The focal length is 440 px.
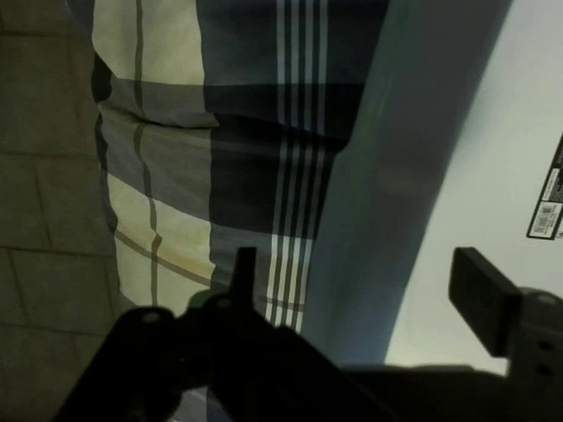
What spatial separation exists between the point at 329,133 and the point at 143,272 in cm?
26.1

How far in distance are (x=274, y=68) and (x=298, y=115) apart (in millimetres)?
40

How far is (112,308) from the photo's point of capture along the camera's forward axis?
1372 mm

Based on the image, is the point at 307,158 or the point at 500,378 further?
the point at 307,158

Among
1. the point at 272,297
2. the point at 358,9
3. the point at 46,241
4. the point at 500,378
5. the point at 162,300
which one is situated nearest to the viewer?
the point at 500,378

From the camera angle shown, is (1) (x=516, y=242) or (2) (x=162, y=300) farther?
(2) (x=162, y=300)

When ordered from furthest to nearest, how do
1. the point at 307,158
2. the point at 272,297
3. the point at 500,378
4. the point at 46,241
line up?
the point at 46,241 → the point at 272,297 → the point at 307,158 → the point at 500,378

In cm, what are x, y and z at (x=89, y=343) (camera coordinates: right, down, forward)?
(-63.2, 43.8, 145.5)

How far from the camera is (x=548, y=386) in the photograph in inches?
3.28

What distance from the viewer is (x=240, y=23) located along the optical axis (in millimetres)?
326

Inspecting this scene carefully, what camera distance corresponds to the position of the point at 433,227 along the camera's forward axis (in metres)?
0.393

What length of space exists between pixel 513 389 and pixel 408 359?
40.9 cm

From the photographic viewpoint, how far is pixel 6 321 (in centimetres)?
146.0

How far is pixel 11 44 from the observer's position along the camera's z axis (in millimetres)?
1043

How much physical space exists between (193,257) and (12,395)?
162.3 centimetres

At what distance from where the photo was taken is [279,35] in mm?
324

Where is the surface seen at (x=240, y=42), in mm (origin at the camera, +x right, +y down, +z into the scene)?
(-31, -126, 331)

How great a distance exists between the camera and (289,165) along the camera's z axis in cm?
36.9

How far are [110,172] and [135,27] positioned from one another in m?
0.156

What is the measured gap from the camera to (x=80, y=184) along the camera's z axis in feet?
3.903

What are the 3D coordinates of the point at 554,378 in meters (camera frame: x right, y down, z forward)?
(0.052, 0.032, 0.085)

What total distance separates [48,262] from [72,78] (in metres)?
0.574

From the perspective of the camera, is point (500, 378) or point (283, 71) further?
point (283, 71)
